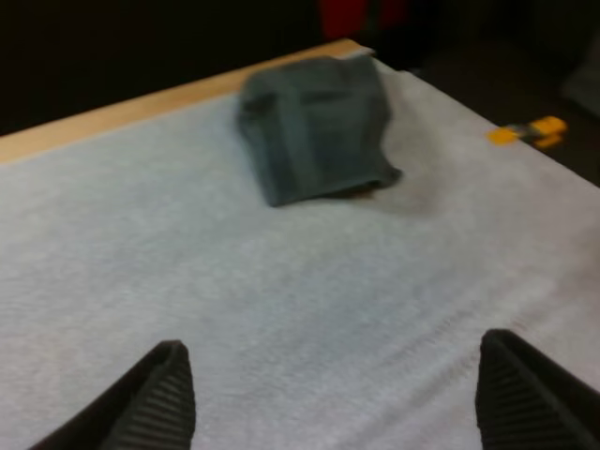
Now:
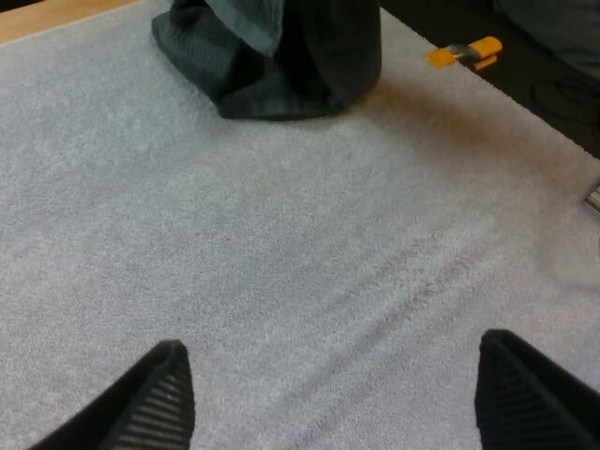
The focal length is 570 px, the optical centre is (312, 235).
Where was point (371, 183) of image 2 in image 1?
[430, 248]
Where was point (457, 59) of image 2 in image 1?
[518, 137]
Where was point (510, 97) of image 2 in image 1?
[572, 170]
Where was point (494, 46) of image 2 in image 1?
[556, 125]
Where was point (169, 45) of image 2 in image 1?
[248, 130]
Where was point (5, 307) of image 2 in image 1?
[95, 350]
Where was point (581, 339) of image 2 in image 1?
out of view
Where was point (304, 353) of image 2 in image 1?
[360, 404]
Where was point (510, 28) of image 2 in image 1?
[580, 111]
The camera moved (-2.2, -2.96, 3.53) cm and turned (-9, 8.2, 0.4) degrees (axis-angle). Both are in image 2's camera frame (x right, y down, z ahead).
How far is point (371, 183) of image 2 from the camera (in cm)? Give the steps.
Same point in image 1: (430, 248)
Lens distortion: small
With the camera's turn undone = (430, 248) rotated by (9, -8.2, -0.4) degrees = (347, 158)
Shift in y = 158 − 183 = -25 px
Pixels from centre = 158 − 235 = -77 px
Depth = (focal length × move down − pixels from centre × move ahead) ÷ shift = (570 × (-2.96) − (-77) × 3.53) ÷ (-25) = (-1687.2 − (-271.81)) ÷ (-25) = -1415.39 ÷ (-25) = 56.6 cm
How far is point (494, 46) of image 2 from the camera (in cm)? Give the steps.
Same point in image 1: (556, 125)
Lens distortion: small
With the camera's turn undone = (556, 125) rotated by (9, -8.2, -0.4) degrees = (471, 35)
Shift in x = 471 − 494 = -23 px
Pixels from centre = 471 − 312 = 159 px
Depth = (focal length × move right − pixels from centre × move ahead) ÷ shift = (570 × (-2.2) − 159 × 3.53) ÷ (-23) = (-1254 − 561.27) ÷ (-23) = -1815.27 ÷ (-23) = 78.9 cm
